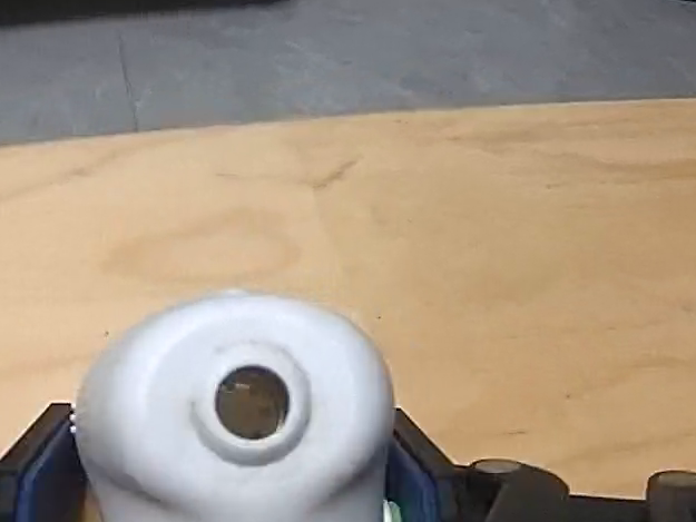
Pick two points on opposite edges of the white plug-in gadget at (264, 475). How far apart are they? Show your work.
Actual size ≈ 4.0 cm
Edges: (88, 475), (383, 475)
Size in the image = 383 − 88 = 295 px
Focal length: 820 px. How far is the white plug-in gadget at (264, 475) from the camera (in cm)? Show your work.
Distance = focal length × actual size ÷ size in the image = 820 × 4.0 ÷ 295 = 11.1 cm
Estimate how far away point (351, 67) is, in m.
1.045
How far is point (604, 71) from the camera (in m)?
1.083
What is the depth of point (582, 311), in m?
0.195
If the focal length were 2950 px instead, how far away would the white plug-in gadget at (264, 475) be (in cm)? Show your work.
Distance = focal length × actual size ÷ size in the image = 2950 × 4.0 ÷ 295 = 40.0 cm
